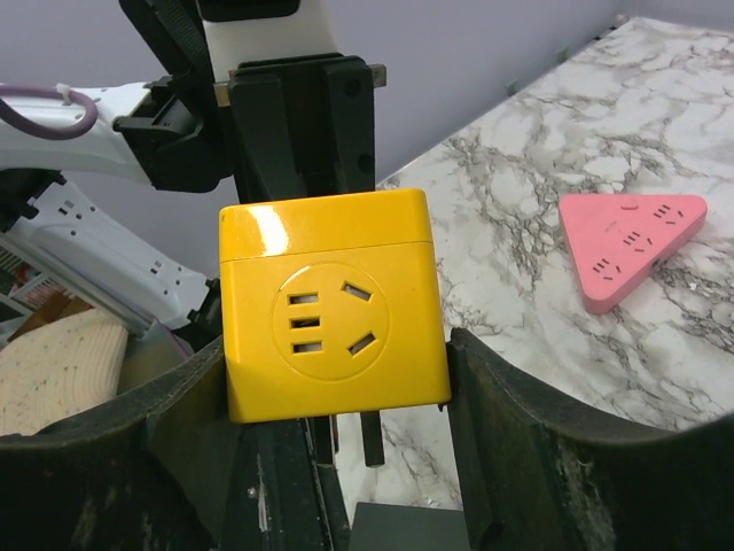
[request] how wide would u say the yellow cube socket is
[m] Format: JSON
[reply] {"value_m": 0.056}
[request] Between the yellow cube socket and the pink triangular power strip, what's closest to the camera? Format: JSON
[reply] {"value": "yellow cube socket"}
